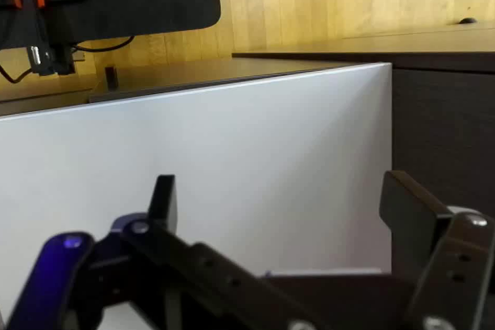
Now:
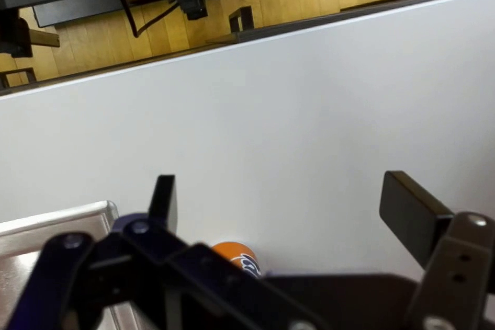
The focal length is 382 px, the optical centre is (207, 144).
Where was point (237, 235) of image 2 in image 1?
hidden
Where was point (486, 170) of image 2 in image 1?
[273, 207]
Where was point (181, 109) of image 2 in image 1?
[35, 154]
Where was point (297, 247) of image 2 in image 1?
hidden
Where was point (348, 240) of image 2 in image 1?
hidden
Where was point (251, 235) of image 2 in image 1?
hidden
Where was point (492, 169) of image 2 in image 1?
[277, 207]
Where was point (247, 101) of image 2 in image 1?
[89, 150]
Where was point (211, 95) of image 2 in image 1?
[60, 145]
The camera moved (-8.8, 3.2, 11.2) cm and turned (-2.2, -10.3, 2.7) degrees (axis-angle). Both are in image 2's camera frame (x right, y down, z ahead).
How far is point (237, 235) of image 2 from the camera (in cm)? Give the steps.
Match in image 1: hidden, so can't triangulate
Depth by eye ≈ 36.7 cm
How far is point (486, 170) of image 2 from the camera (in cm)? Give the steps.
Match in image 1: (273, 207)
Lens distortion: small
Without the rotation = (273, 207) rotated by (2.2, 10.3, -2.7) degrees = (349, 190)
Parallax in x = 349 − 486 = -137 px
Pixels from centre = 349 − 207 = 142 px
Depth = (focal length × move right − pixels from centre × move ahead) / parallax = (382 × (-8.8) − 142 × 11.2) / (-137) = (-3361.6 − 1590.4) / (-137) = -4952 / (-137) = 36.1 cm
